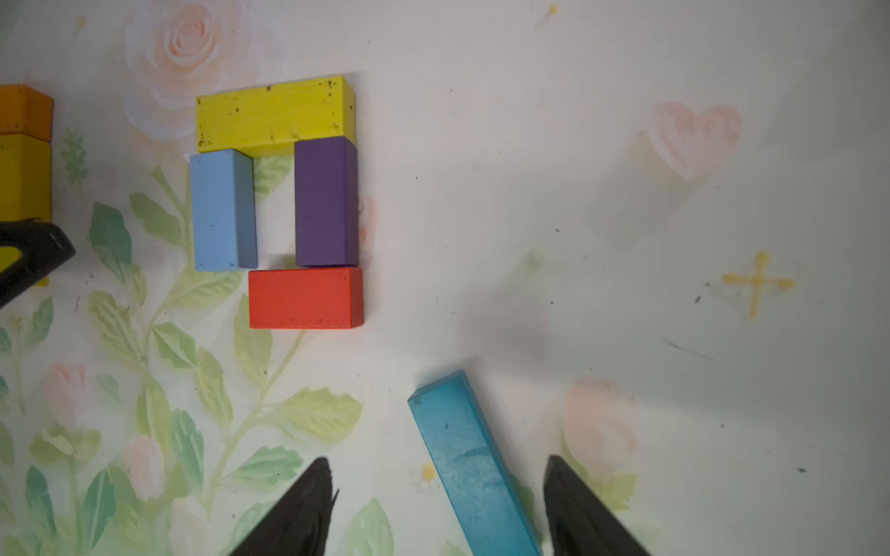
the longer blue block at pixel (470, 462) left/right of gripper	right
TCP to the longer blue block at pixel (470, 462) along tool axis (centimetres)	3
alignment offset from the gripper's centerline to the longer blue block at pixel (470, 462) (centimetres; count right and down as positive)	1, 5
